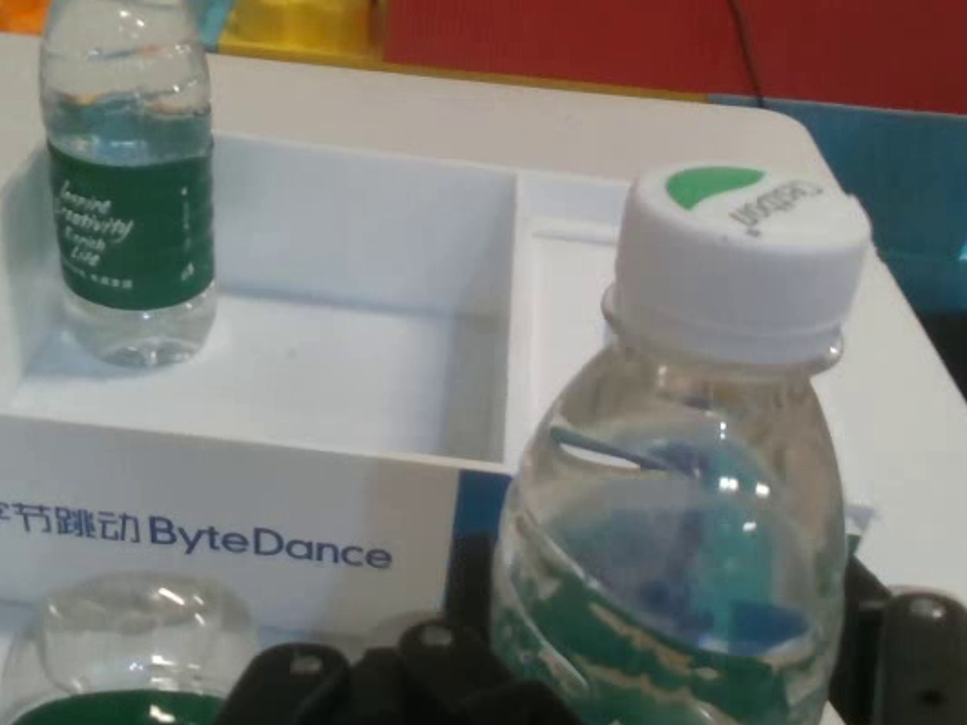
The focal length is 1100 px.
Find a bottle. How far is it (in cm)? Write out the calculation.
Pixel: (121, 63)
Opposite edges: (49, 162), (208, 158)
Span in the image = sqrt((208 - 49)^2 + (162 - 158)^2) = 159 px
Real span ≈ 5.6 cm
Depth = focal length * real span / span in the image = 1100 * 5.6 / 159 = 38.7 cm
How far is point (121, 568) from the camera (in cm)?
34.5
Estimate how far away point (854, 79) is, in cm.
101.5
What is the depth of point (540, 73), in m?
1.017
